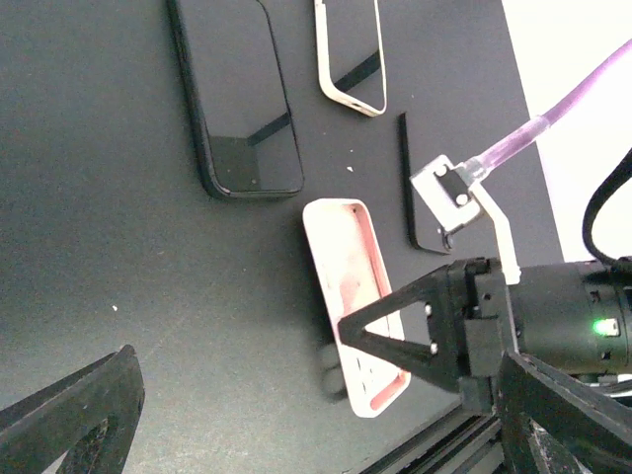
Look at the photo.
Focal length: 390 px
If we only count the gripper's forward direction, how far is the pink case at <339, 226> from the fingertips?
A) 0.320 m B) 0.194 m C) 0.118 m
B
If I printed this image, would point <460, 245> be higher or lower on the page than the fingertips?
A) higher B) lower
A
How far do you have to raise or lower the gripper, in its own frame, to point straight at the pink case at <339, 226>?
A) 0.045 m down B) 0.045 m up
A
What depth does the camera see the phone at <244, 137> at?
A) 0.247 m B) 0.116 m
A
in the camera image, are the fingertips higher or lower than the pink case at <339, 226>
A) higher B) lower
B
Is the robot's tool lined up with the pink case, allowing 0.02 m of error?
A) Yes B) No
B
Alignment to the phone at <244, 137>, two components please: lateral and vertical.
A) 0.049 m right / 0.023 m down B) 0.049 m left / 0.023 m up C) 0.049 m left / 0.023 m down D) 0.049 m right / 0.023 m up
B
